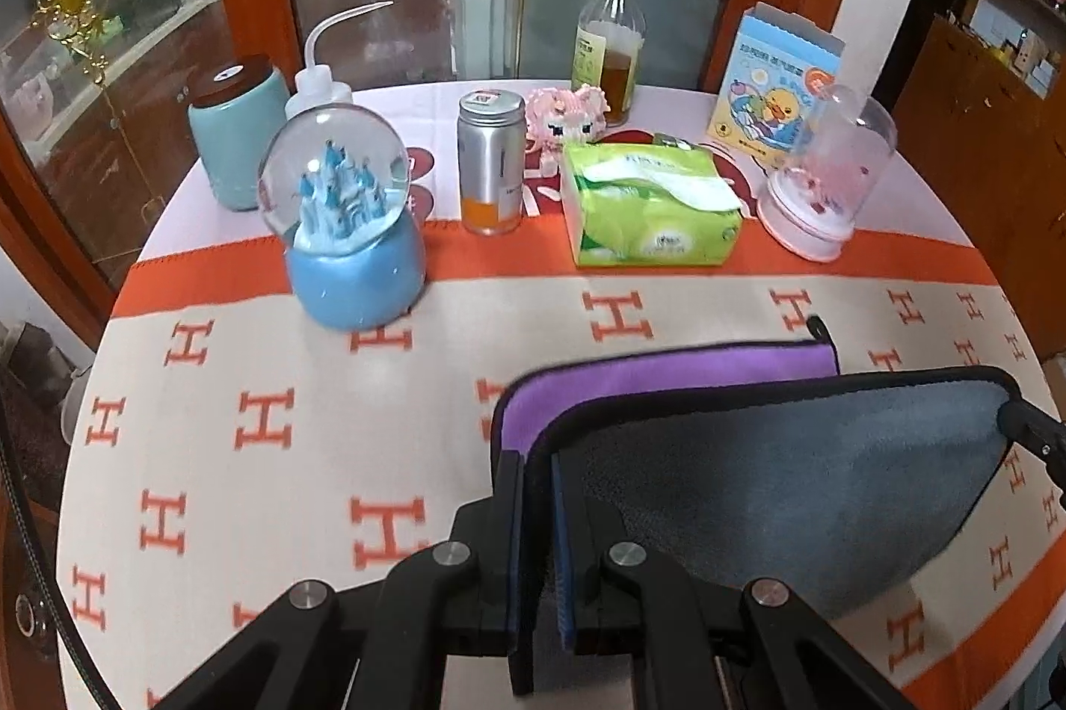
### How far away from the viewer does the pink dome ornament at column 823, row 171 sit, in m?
0.338 metres

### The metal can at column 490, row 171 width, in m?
0.052 metres

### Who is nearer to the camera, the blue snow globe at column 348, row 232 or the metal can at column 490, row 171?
the blue snow globe

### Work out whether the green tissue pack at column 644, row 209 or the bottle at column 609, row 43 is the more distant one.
the bottle

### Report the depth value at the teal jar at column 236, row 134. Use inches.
12.7 inches

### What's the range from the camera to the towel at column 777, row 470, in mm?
147 millimetres

